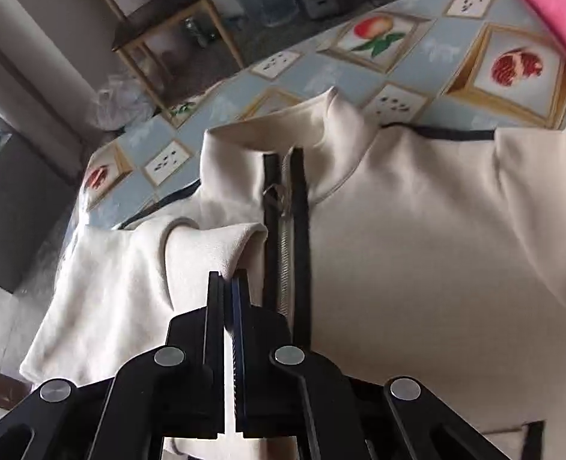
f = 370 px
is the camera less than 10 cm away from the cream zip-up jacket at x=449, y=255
no
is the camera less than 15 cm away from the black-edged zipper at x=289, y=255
no
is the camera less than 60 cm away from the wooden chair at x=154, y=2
no
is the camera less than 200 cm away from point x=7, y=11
yes
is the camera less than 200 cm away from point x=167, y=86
yes
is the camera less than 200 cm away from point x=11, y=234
yes
